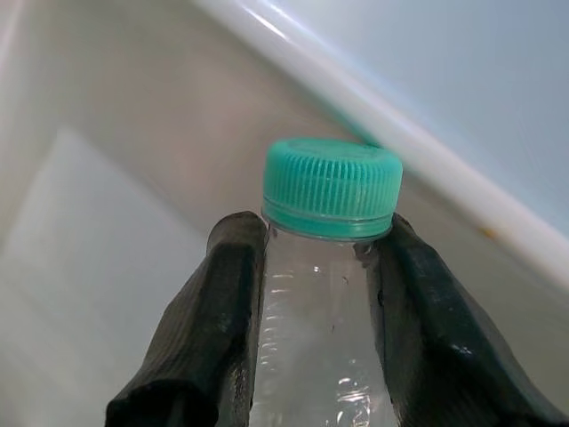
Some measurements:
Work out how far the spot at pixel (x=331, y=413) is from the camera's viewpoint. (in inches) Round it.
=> Estimated at 4 inches.
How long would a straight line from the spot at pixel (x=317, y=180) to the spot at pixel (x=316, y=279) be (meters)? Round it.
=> My estimate is 0.03 meters.
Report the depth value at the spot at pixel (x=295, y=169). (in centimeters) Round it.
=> 7 centimeters or so.
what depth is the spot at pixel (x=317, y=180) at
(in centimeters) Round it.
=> Looks like 7 centimeters.
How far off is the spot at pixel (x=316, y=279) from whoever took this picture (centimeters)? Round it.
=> Its depth is about 9 centimeters.
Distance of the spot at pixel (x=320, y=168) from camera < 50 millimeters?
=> No
